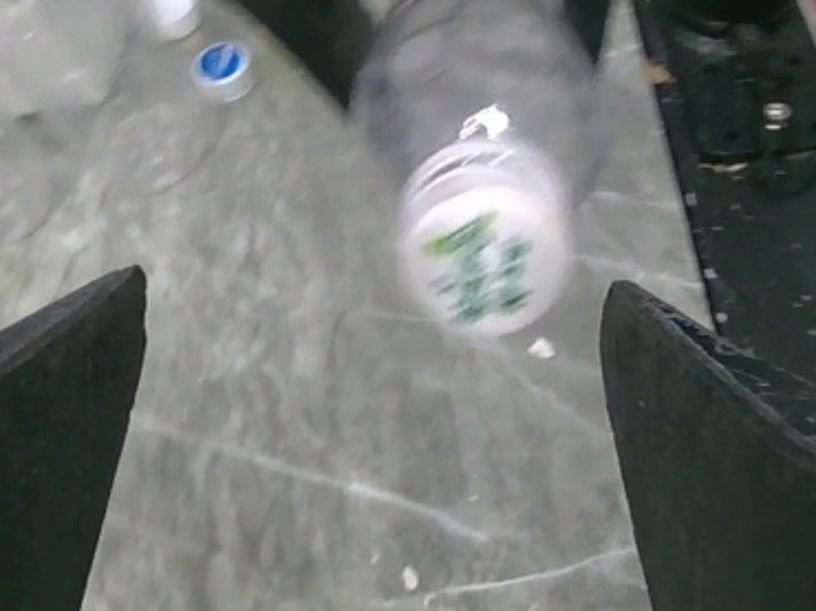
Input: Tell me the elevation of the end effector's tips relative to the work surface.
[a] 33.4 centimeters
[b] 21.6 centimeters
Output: b
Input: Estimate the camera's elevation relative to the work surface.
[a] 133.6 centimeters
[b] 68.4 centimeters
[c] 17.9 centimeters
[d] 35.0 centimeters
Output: d
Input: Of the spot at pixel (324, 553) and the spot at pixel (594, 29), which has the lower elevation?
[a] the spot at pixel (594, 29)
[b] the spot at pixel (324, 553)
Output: b
